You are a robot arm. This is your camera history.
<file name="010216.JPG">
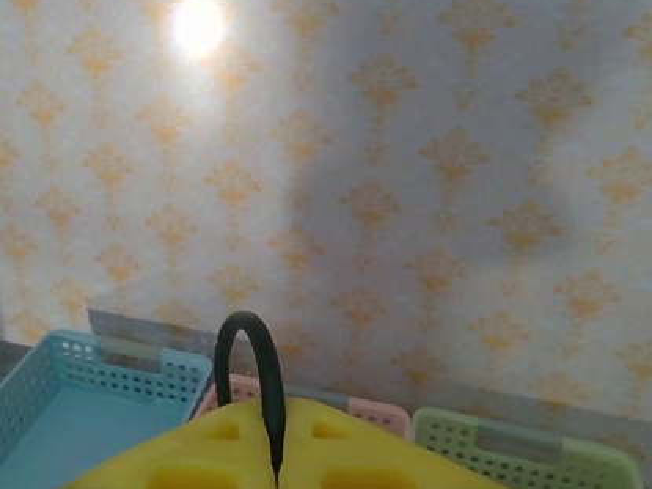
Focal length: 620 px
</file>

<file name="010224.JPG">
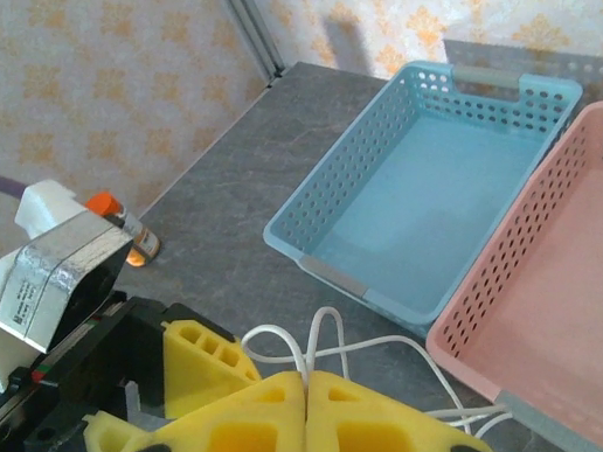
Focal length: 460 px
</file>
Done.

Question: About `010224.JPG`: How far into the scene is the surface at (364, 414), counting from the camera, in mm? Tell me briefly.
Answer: Depth: 72 millimetres.

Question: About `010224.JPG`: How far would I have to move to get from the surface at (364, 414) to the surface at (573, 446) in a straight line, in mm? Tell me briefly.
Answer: 274 millimetres or so.

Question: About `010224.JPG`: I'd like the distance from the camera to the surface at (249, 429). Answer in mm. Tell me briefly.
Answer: It's about 71 millimetres away.

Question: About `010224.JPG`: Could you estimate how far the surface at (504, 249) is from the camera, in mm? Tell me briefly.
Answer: The surface at (504, 249) sits about 393 millimetres away.

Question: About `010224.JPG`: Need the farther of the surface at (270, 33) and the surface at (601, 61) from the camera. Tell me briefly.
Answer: The surface at (270, 33) is further.

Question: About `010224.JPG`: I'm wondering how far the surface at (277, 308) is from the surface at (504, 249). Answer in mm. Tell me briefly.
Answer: Roughly 252 millimetres.

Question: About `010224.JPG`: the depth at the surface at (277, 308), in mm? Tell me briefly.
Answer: Close to 522 millimetres.

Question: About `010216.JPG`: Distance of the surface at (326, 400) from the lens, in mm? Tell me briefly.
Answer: The camera is 661 millimetres from the surface at (326, 400).

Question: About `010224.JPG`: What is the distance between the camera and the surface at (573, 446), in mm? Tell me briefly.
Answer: The camera is 273 millimetres from the surface at (573, 446).

